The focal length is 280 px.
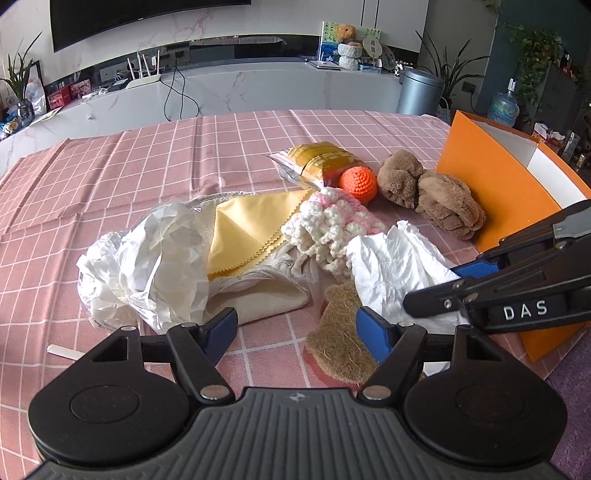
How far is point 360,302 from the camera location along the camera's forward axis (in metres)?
0.188

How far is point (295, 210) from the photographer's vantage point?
26.6 cm

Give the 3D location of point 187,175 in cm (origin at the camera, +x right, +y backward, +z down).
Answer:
(-14.6, -34.1, -9.6)

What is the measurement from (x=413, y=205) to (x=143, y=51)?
5.627 ft

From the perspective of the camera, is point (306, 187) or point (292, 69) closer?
point (306, 187)

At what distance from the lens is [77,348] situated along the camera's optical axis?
0.172 meters

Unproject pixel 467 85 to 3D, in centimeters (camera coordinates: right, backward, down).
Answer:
(145.3, -172.2, -138.2)

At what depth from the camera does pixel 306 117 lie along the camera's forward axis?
0.494m

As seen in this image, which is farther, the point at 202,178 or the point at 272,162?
the point at 272,162

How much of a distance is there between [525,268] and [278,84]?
1.524 metres

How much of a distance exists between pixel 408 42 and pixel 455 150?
1.791 metres

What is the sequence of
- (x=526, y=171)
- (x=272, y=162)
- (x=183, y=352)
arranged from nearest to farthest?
(x=183, y=352) → (x=526, y=171) → (x=272, y=162)

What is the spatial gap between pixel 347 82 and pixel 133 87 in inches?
46.94

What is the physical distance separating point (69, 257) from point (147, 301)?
0.202 m

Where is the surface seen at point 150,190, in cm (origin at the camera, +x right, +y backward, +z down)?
(-19.0, -31.7, -7.3)

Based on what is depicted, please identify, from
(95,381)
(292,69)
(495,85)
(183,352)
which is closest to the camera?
(95,381)

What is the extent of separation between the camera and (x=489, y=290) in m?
0.098

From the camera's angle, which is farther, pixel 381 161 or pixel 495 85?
pixel 495 85

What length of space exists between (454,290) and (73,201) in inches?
17.67

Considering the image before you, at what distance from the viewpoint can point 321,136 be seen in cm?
43.7

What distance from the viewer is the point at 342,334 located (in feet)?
0.565

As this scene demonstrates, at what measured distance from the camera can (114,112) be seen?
1.139 metres

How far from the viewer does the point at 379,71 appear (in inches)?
55.74
